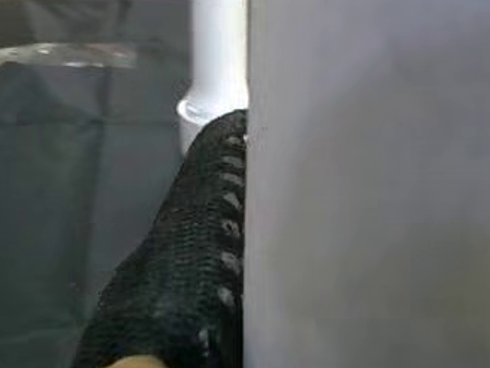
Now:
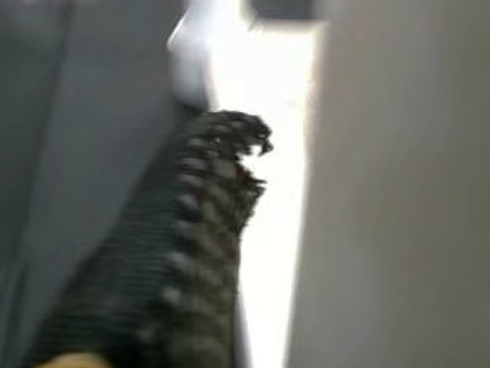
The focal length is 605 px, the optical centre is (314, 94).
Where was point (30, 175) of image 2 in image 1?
[83, 238]
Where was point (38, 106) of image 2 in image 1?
[83, 174]
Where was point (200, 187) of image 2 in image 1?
on the gripper
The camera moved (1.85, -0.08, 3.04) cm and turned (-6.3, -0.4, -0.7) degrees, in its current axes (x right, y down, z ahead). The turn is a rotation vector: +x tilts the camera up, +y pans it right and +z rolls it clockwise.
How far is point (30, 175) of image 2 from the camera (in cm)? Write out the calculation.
In image 1: (83, 238)
Lens distortion: small
Without the rotation = (83, 238) rotated by (6.3, 0.4, 0.7) degrees = (91, 166)
Shift in x = 91 − 30 = 61 px
Pixels from centre = 91 − 314 = -223 px
Depth = (focal length × move right − pixels from centre × move ahead) / shift = (605 × 1.85 − (-223) × 3.04) / 61 = (1119.25 − (-677.92)) / 61 = 1797.17 / 61 = 29.5 cm
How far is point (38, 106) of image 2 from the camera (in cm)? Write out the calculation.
In image 1: (83, 174)
Lens distortion: small
Without the rotation = (83, 174) rotated by (6.3, 0.4, 0.7) degrees = (89, 104)
Shift in x = 89 − 38 = 51 px
Pixels from centre = 89 − 314 = -225 px
Depth = (focal length × move right − pixels from centre × move ahead) / shift = (605 × 1.85 − (-225) × 3.04) / 51 = (1119.25 − (-684)) / 51 = 1803.25 / 51 = 35.4 cm
